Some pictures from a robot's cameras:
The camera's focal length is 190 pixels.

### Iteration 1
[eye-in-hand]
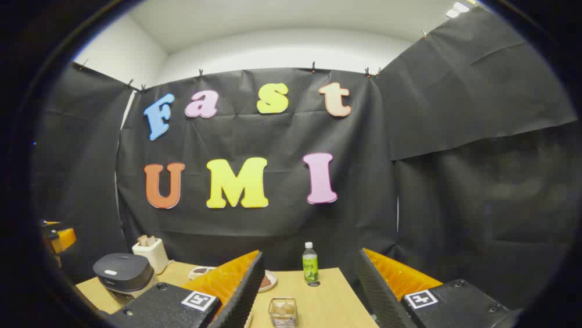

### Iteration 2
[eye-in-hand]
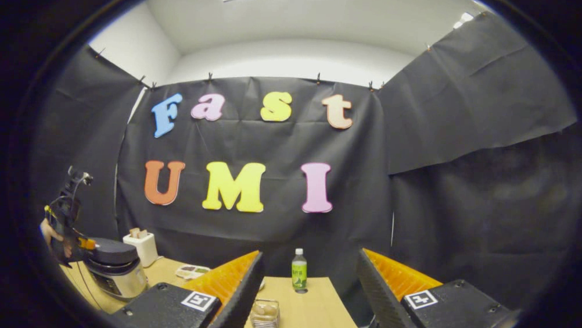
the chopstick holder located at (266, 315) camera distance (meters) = 0.33
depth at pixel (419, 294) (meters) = 0.05
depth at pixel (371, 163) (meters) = 1.08
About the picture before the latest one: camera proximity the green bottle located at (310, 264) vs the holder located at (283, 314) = holder
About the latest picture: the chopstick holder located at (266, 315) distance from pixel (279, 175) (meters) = 0.83
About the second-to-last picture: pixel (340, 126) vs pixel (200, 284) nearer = pixel (200, 284)
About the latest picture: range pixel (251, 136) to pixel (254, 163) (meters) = 0.20
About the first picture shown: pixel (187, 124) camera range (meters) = 1.07
